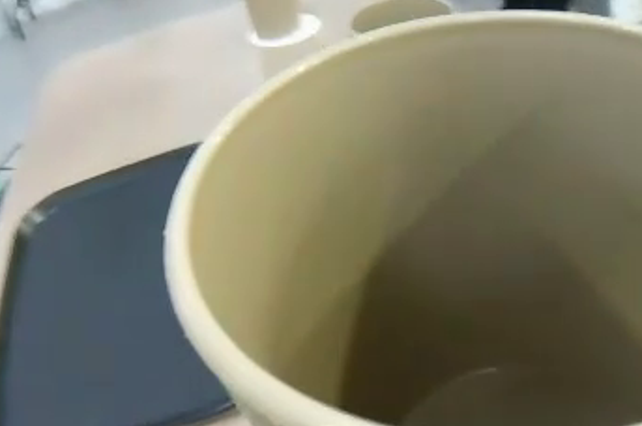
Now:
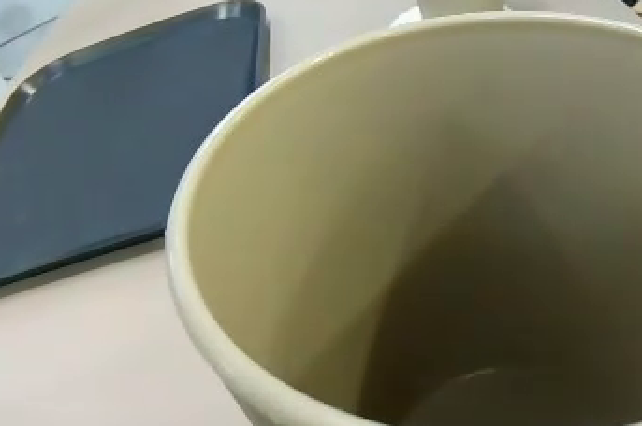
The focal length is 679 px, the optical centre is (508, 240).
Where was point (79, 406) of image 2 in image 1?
out of view
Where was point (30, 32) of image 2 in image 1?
out of view
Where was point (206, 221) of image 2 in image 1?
on the gripper
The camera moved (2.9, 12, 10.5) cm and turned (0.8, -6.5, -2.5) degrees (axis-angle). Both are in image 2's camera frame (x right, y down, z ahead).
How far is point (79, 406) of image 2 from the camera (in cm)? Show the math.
In image 1: out of view, so can't triangulate
Depth by eye: about 26.1 cm
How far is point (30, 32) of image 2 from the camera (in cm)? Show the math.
In image 1: out of view, so can't triangulate
Depth by eye: about 334.5 cm
